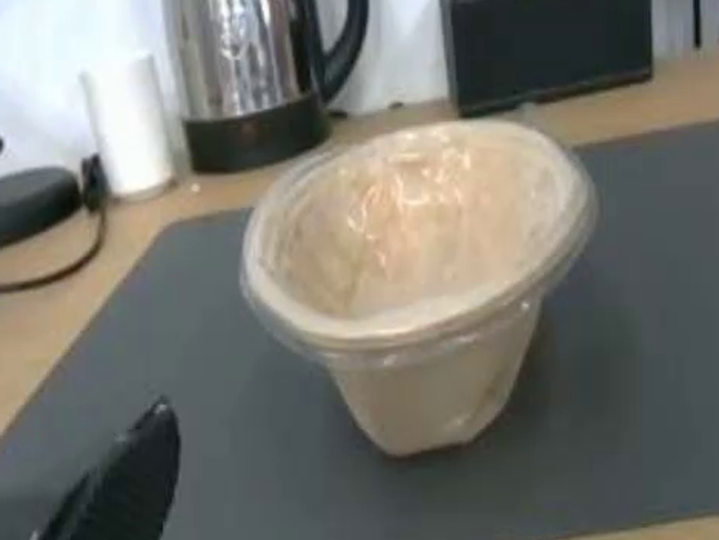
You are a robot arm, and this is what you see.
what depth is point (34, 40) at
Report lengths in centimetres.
86.1 cm
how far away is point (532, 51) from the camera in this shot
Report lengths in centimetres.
72.0 cm
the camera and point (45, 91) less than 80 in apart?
yes
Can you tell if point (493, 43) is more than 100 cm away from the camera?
no
